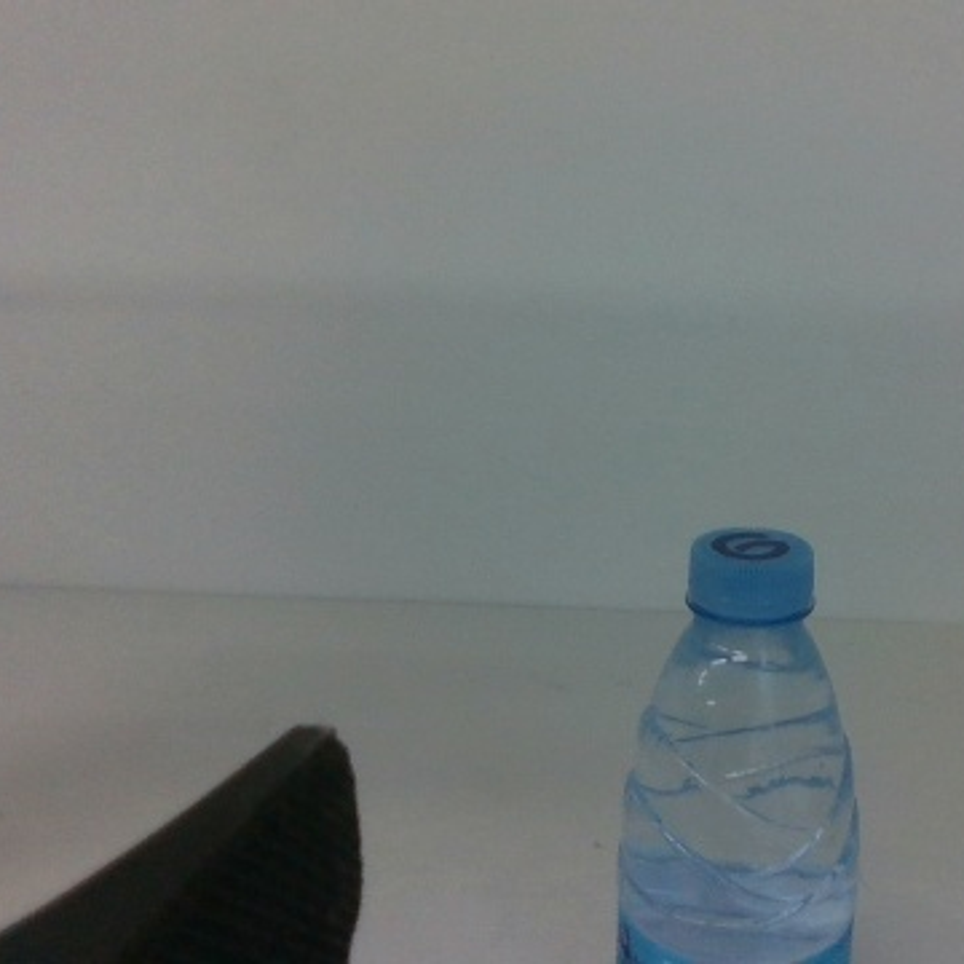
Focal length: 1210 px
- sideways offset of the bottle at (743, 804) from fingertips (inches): 0.6 right
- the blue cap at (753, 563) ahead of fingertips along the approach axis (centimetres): 17.3
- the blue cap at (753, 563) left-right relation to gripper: right
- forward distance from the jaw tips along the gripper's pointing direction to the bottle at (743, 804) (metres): 0.152
